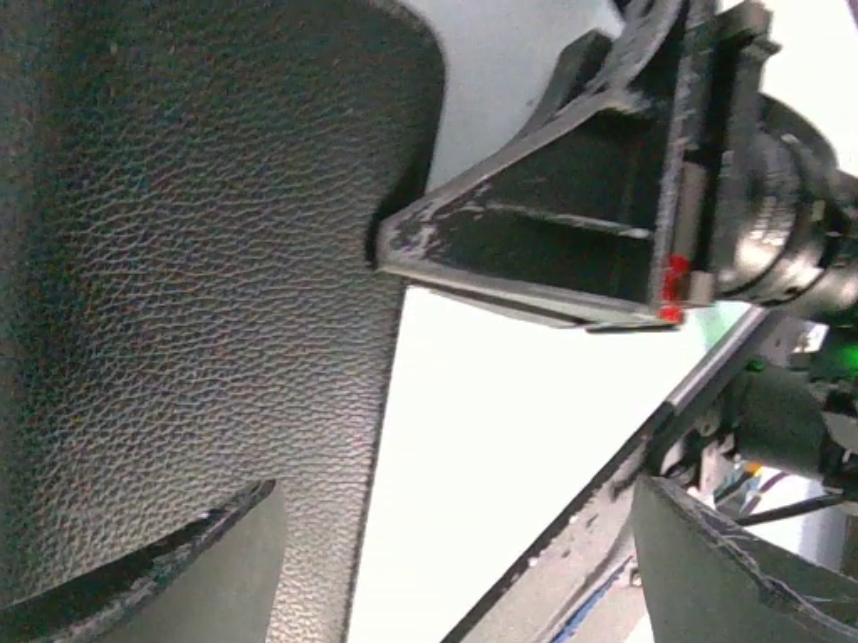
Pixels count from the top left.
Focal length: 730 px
### left or right for the case @ column 167, row 252
Left, as far as I can tell.

### Work out how far the case @ column 167, row 252 is from the camera's viewpoint.
Somewhere near 16.4 centimeters.

